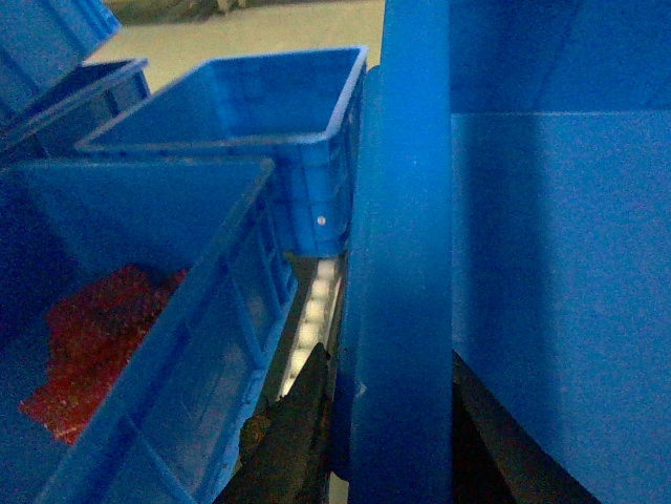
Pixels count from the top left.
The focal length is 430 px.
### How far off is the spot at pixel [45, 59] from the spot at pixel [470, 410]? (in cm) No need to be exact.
around 83 cm

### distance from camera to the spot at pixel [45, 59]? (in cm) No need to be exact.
around 65 cm

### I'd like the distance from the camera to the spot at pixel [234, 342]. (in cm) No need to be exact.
around 36 cm

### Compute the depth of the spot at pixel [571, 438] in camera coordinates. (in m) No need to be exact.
around 0.21 m

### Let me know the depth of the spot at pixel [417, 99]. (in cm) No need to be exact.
around 9 cm

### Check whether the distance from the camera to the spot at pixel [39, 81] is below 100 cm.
yes

